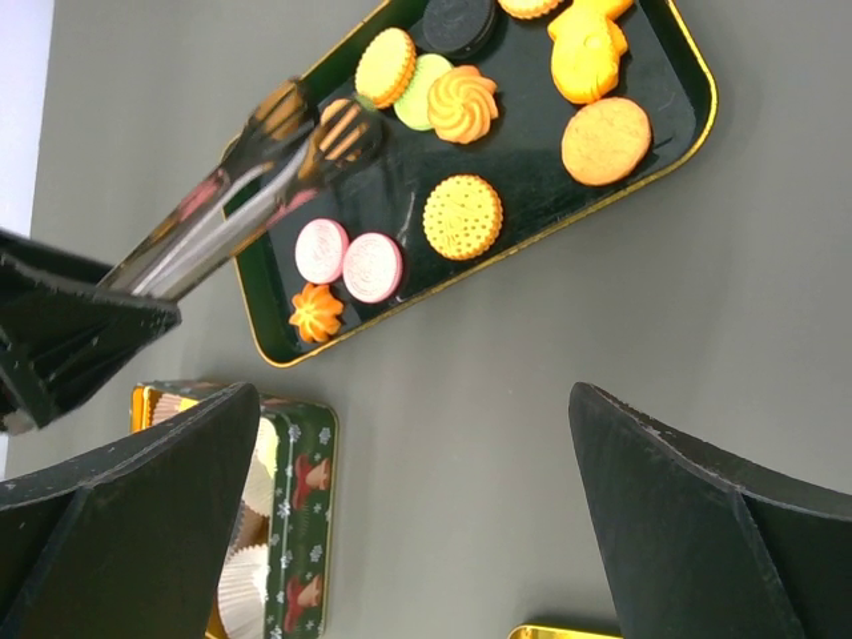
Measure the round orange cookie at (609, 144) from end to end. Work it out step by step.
Real span ≈ 4.1 cm
Endpoints: (577, 113), (633, 168)
Span in the image = √((633 - 577)² + (168 - 113)²) = 78 px
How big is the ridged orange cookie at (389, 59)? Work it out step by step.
Real span ≈ 4.5 cm
Endpoints: (370, 99), (404, 31)
Span in the image = √((404 - 370)² + (99 - 31)²) = 76 px
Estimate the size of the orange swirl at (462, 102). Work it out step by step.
Real span ≈ 4.2 cm
Endpoints: (462, 65), (462, 143)
Span in the image = 143 - 65 = 78 px
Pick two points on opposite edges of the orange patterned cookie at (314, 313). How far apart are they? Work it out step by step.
Real span ≈ 3.2 cm
Endpoints: (299, 327), (333, 298)
Span in the image = √((333 - 299)² + (327 - 298)²) = 45 px
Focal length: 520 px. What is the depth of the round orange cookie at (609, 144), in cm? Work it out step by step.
Distance = focal length · real span / span in the image = 520 · 4.1 / 78 = 27.3 cm
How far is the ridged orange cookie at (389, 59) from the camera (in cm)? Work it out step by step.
Distance = focal length · real span / span in the image = 520 · 4.5 / 76 = 30.8 cm
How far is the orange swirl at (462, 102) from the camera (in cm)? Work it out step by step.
Distance = focal length · real span / span in the image = 520 · 4.2 / 78 = 28.0 cm
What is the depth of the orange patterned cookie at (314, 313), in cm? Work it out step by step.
Distance = focal length · real span / span in the image = 520 · 3.2 / 45 = 37.0 cm
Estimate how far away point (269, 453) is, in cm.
36.1
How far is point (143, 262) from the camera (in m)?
0.268
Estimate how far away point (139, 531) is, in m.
0.086
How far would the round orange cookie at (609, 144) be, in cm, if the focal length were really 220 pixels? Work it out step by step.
Distance = focal length · real span / span in the image = 220 · 4.1 / 78 = 11.6 cm
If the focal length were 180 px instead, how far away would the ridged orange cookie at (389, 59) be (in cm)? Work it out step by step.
Distance = focal length · real span / span in the image = 180 · 4.5 / 76 = 10.7 cm
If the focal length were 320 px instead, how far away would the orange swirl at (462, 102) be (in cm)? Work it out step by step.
Distance = focal length · real span / span in the image = 320 · 4.2 / 78 = 17.2 cm
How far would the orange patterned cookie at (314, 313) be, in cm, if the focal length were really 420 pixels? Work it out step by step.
Distance = focal length · real span / span in the image = 420 · 3.2 / 45 = 29.9 cm
